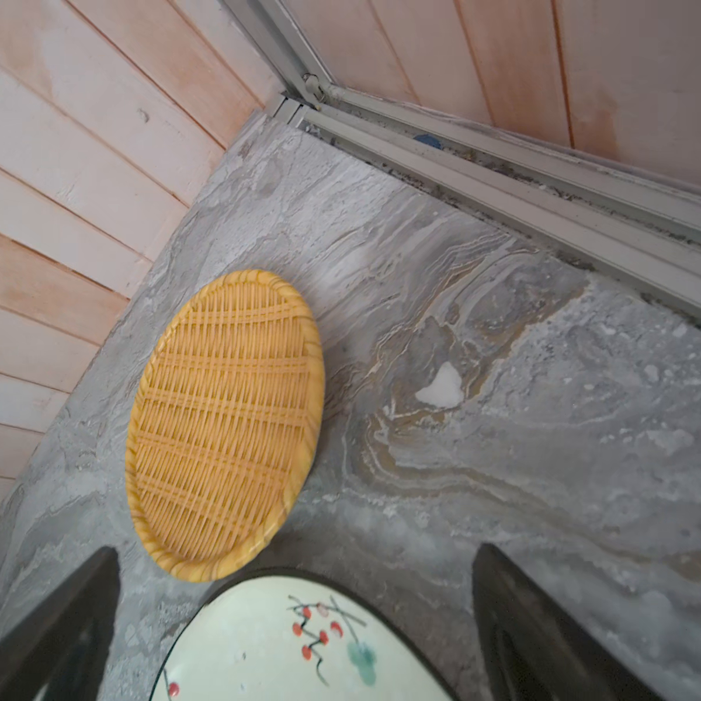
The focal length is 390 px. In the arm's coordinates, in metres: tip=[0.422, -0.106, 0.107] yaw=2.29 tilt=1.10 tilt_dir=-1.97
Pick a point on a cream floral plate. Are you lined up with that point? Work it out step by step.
Cream floral plate: pixel (284, 638)
Spot straight below the gripper: (439, 560)
Gap right in the image ≈ -0.073 m
Gap up in the image ≈ -0.030 m
Image right, in the arm's axes = (cos(yaw), sin(yaw)) = (cos(2.29), sin(2.29)) = (-0.659, 0.752)
Image up, in the arm's axes = (-sin(yaw), cos(yaw)) = (-0.752, -0.659)
Move = gap right × image right + gap up × image up = -0.073 × (-0.659, 0.752) + (-0.030) × (-0.752, -0.659) = (0.071, -0.035) m
New position = tip + move = (0.422, -0.106) + (0.071, -0.035) = (0.493, -0.141) m
Distance to move = √(0.071² + (-0.035)²) = 0.079 m
Lined up (within 0.02 m)? 0.079 ≥ 0.02, so no
